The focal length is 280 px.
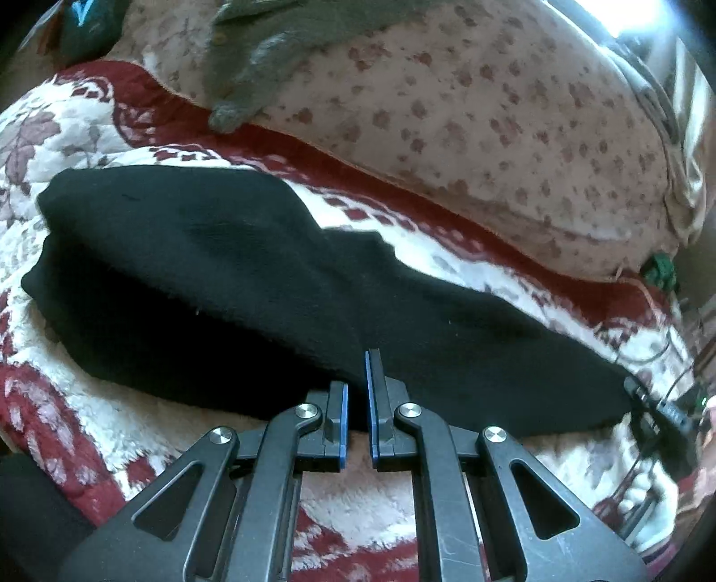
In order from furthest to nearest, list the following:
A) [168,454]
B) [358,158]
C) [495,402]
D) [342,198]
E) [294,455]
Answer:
[358,158] → [342,198] → [495,402] → [168,454] → [294,455]

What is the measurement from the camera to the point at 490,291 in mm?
279

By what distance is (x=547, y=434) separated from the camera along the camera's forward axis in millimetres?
167

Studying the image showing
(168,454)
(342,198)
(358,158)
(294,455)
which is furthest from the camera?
(358,158)

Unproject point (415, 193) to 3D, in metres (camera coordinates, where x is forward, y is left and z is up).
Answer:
(0.396, -0.094, 0.153)

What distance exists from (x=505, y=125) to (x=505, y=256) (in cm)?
23.1

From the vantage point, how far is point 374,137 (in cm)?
36.2

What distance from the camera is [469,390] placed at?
15.9cm

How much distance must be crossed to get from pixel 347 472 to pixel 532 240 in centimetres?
47.4

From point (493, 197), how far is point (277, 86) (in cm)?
38.1

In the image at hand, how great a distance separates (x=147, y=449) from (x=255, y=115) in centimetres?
43.9

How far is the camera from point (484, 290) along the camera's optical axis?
27.7 centimetres

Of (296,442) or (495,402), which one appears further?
(495,402)

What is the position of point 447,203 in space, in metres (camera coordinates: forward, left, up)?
(0.398, -0.146, 0.141)

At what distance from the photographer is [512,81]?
0.312m

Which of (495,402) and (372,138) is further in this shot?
(372,138)

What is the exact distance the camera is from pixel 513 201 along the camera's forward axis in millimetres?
385

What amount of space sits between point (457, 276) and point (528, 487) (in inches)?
9.72

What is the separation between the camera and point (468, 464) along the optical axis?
0.064m

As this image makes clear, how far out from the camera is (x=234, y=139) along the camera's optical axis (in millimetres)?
329

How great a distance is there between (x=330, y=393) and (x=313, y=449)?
0.081 ft

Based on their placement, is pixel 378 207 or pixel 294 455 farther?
pixel 378 207

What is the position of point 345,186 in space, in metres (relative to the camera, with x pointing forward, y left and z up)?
(0.339, 0.011, 0.139)
